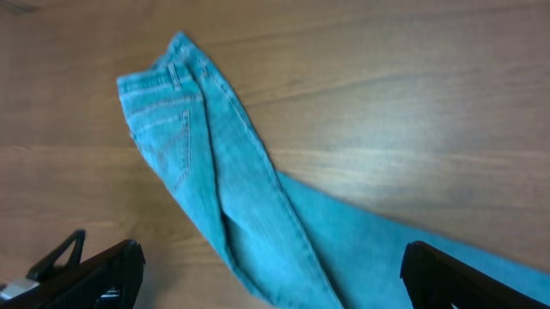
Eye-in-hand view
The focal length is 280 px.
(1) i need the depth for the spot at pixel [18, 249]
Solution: Its depth is about 27.6 inches.
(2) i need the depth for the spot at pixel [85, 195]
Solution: Its depth is about 25.1 inches.
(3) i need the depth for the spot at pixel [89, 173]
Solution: Its depth is about 25.1 inches.
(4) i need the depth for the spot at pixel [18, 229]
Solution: Its depth is about 27.9 inches.
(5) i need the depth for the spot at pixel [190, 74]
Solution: Its depth is about 21.0 inches.
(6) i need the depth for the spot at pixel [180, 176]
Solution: Its depth is about 19.2 inches.
